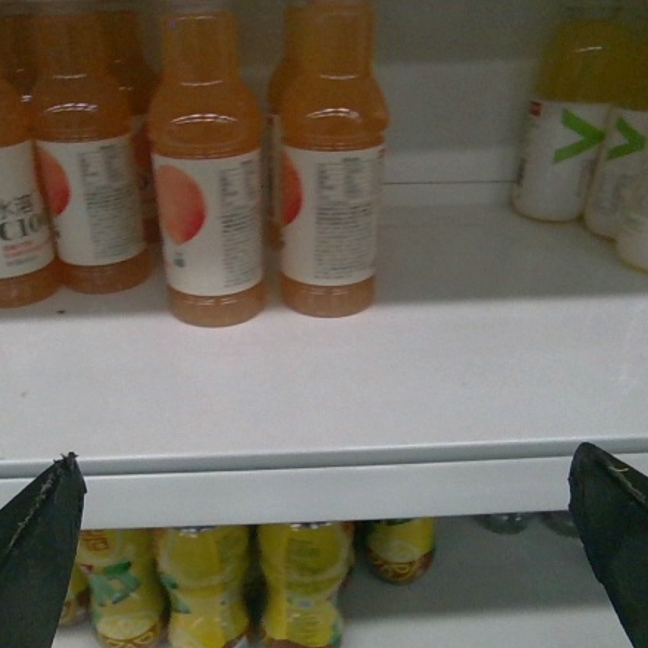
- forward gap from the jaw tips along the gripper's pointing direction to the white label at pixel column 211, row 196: 25.1 cm.
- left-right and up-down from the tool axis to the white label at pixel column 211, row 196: Left by 3.9 cm, down by 2.3 cm.
